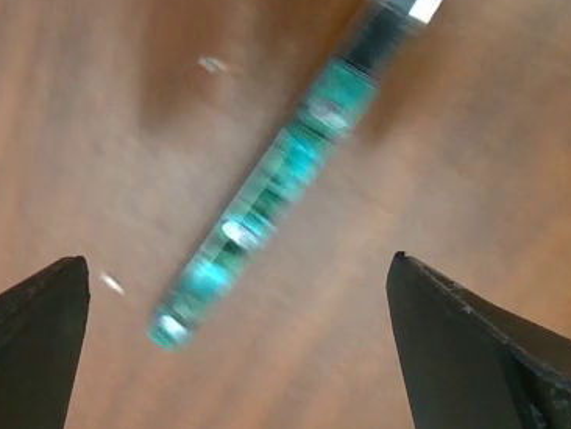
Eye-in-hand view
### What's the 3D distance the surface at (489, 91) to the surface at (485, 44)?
1.3 cm

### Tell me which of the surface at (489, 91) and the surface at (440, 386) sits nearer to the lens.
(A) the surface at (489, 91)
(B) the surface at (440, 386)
B

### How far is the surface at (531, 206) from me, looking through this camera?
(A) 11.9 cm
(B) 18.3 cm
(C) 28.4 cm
B

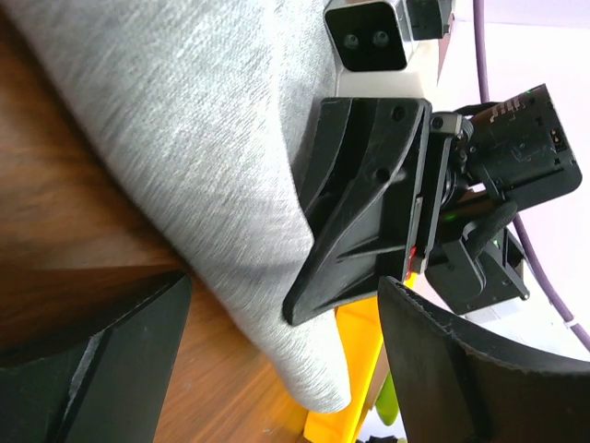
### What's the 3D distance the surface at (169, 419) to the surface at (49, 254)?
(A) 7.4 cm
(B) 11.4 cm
B

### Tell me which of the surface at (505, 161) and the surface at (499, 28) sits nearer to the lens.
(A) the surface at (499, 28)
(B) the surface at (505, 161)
B

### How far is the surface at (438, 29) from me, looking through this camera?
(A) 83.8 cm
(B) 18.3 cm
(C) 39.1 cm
B

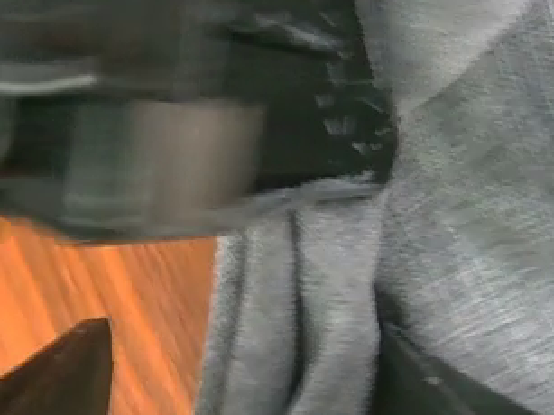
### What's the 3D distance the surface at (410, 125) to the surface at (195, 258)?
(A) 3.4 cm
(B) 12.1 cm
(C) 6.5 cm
C

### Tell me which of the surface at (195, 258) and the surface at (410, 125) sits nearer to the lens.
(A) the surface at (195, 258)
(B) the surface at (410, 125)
B

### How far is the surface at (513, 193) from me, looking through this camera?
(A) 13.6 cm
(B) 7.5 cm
A

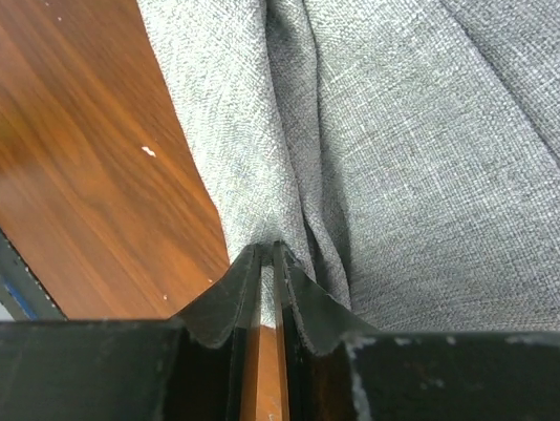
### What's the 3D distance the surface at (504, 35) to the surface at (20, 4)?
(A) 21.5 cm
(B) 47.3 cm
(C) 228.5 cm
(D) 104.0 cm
A

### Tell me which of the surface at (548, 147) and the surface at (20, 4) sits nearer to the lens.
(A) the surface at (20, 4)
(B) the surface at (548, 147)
B

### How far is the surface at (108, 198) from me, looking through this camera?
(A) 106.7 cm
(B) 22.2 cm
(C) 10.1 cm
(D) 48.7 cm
B

